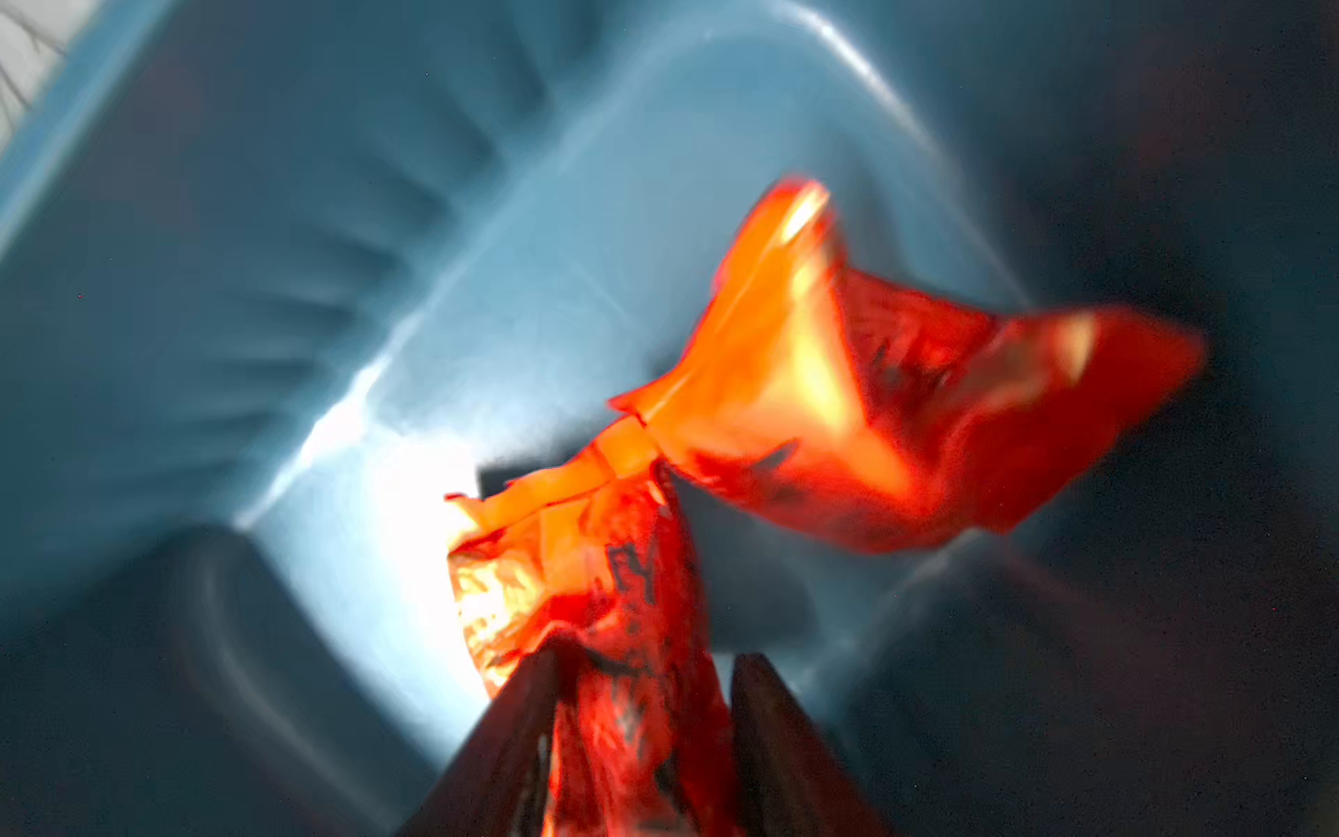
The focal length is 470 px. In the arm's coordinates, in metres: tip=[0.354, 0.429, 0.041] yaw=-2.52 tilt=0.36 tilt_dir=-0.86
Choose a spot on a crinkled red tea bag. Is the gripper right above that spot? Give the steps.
Crinkled red tea bag: pixel (615, 573)
Where the gripper would land: (651, 677)
Gap right in the image ≈ -0.006 m
Gap up in the image ≈ 0.025 m
Image right, in the arm's axes = (cos(yaw), sin(yaw)) = (cos(-2.52), sin(-2.52)) = (-0.813, -0.582)
Image up, in the arm's axes = (-sin(yaw), cos(yaw)) = (0.582, -0.813)
Move = gap right · image right + gap up · image up = -0.006 · (-0.813, -0.582) + 0.025 · (0.582, -0.813) = (0.019, -0.017) m
Goal = tip + move = (0.354, 0.429) + (0.019, -0.017) = (0.373, 0.412) m
Length of the move = √(0.019² + (-0.017)²) = 0.025 m
Lined up (within 0.02 m)? 0.025 ≥ 0.02, so no
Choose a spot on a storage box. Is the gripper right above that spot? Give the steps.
Storage box: pixel (217, 291)
Where the gripper would land: (651, 677)
Gap right in the image ≈ -0.071 m
Gap up in the image ≈ 0.071 m
Image right, in the arm's axes = (cos(yaw), sin(yaw)) = (cos(-2.52), sin(-2.52)) = (-0.813, -0.582)
Image up, in the arm's axes = (-sin(yaw), cos(yaw)) = (0.582, -0.813)
Move = gap right · image right + gap up · image up = -0.071 · (-0.813, -0.582) + 0.071 · (0.582, -0.813) = (0.099, -0.016) m
Goal = tip + move = (0.354, 0.429) + (0.099, -0.016) = (0.453, 0.413) m
Length of the move = √(0.099² + (-0.016)²) = 0.100 m
Lined up (within 0.02 m)? 0.100 ≥ 0.02, so no
